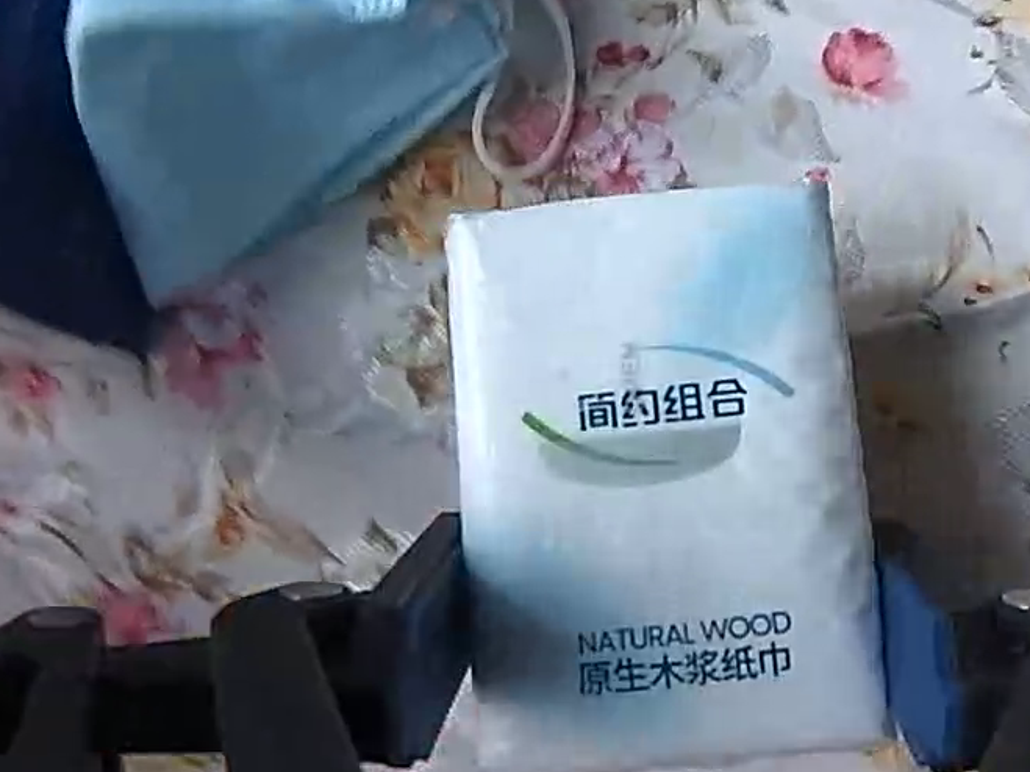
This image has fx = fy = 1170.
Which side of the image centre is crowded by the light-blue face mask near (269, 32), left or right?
Left.
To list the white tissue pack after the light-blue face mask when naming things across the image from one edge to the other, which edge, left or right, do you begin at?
Left.
